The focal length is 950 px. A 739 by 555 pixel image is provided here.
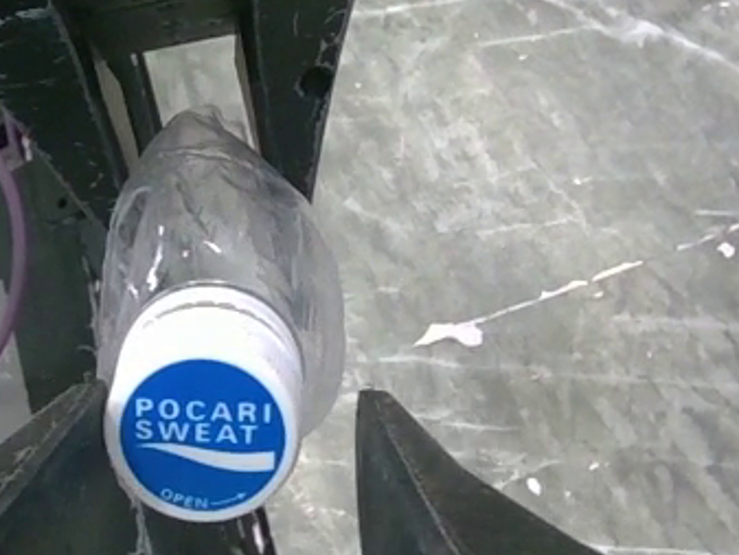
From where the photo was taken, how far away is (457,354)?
0.484m

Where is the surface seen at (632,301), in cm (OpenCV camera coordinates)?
(12.4, 1.2, 46.9)

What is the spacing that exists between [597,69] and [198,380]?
0.411 meters

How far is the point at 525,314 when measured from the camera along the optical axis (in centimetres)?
48.0

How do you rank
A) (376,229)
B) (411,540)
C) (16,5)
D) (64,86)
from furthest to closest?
(376,229) → (64,86) → (16,5) → (411,540)

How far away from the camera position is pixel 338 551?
0.475 meters

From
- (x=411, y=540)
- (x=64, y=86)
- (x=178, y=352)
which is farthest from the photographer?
(x=64, y=86)

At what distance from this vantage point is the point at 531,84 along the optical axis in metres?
0.509

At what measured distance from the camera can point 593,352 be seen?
46.8cm

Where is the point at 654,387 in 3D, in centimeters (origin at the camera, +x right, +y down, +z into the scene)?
(13.0, 5.1, 45.7)

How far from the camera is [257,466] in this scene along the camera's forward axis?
0.455 feet

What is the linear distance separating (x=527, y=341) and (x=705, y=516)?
0.363ft

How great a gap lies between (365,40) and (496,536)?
47.8cm

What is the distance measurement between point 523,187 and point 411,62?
97 millimetres

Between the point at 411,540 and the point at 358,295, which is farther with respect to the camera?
the point at 358,295

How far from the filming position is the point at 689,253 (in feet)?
1.537

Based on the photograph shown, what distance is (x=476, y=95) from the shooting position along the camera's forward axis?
51.4 centimetres

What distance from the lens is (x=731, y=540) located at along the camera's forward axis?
434 millimetres

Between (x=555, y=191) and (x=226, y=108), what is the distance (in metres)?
0.194

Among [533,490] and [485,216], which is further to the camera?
[485,216]

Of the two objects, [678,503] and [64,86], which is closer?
[64,86]

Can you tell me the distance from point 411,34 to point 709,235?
190 mm

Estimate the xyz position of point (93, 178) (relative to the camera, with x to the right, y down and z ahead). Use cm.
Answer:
(-6.2, -2.2, 20.8)
